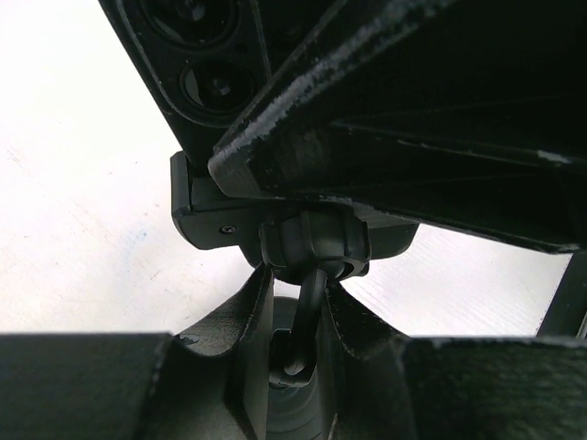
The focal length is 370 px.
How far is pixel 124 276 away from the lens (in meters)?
0.285

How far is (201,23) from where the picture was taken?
0.235 feet

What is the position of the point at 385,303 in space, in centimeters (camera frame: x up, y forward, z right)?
(-6.6, 28.9, 7.2)

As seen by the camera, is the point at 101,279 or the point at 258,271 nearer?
the point at 258,271

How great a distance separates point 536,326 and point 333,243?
0.889 feet

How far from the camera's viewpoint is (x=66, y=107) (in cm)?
35.2

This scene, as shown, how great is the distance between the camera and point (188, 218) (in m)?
0.104

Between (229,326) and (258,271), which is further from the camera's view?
(258,271)

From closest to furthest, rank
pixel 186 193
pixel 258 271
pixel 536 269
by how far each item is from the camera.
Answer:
pixel 186 193, pixel 258 271, pixel 536 269

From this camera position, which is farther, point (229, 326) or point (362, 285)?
point (362, 285)

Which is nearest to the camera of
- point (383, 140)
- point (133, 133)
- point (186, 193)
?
point (383, 140)

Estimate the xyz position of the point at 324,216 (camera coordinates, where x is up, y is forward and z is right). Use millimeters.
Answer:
(1, 106, 9)

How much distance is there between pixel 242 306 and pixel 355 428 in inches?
1.86

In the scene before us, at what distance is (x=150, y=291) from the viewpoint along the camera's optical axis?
28.1cm

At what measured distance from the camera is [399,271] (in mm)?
301

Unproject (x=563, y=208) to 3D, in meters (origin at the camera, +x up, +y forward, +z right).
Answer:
(0.002, 0.069, 0.052)

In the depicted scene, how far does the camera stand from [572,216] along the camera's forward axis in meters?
0.068

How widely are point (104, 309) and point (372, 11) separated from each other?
0.288 m

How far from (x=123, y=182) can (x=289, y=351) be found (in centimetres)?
26.1

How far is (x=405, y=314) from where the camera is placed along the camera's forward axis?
11.25 inches

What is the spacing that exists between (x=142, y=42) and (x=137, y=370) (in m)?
0.065

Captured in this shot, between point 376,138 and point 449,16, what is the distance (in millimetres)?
23

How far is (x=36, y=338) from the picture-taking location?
0.114 ft
